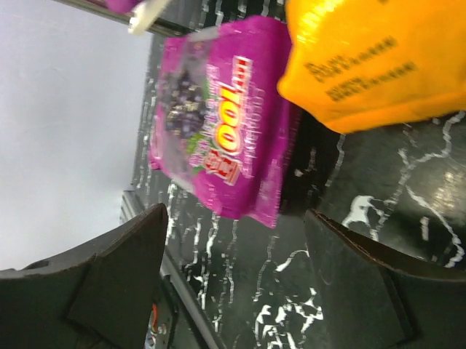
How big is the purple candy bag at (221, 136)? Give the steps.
Real size ≈ 12.1 cm
Endpoints: (209, 207), (243, 20)
Size in pixels = √((243 − 209)² + (207 − 20)²) = 190 px
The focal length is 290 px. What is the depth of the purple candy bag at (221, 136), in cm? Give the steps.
Depth = focal length × real size ÷ size in pixels = 290 × 12.1 ÷ 190 = 18.5 cm
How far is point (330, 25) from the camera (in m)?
0.10
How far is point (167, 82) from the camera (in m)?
0.24
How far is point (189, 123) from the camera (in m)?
0.21
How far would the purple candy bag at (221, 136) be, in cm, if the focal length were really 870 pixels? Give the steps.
Depth = focal length × real size ÷ size in pixels = 870 × 12.1 ÷ 190 = 55.4 cm
